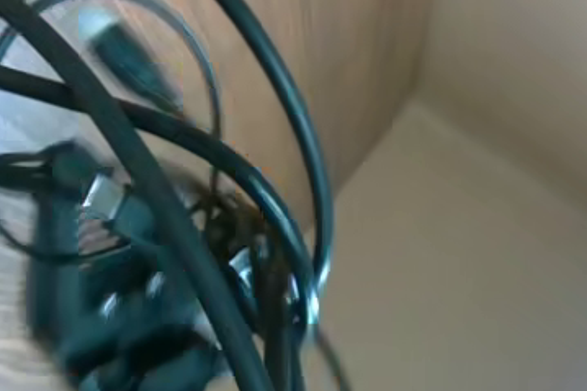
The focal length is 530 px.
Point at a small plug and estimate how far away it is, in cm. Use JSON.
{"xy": [103, 30], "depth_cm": 30.1}
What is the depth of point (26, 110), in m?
0.29
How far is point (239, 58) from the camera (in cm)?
43.1
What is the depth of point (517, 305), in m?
0.92
